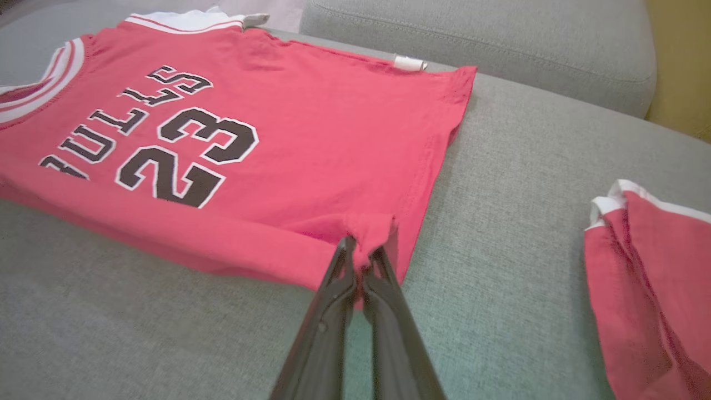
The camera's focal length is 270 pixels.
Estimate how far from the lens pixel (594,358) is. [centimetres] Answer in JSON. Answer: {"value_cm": 14.6}
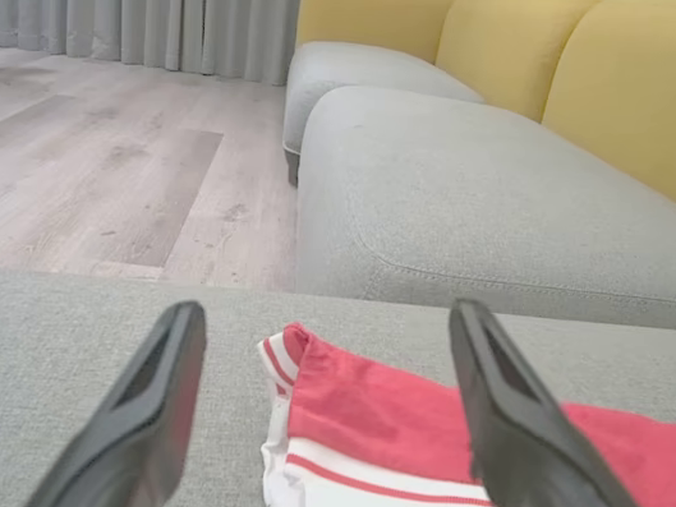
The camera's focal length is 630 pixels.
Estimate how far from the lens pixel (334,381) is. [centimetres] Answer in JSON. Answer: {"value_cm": 25.0}
